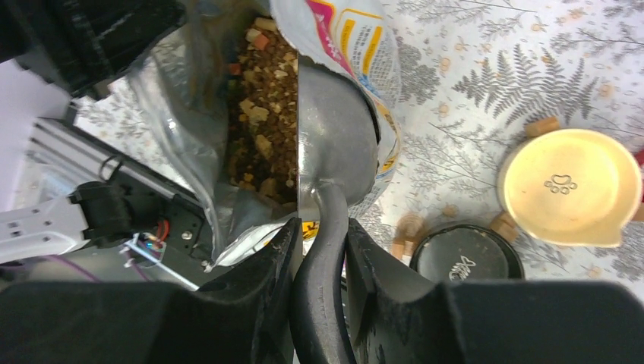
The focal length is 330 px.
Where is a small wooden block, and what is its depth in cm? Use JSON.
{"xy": [546, 125], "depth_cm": 35.6}
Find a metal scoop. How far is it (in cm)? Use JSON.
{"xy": [336, 132], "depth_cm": 15.7}
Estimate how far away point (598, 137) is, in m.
0.339
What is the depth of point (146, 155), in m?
0.558
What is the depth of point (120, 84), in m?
0.565
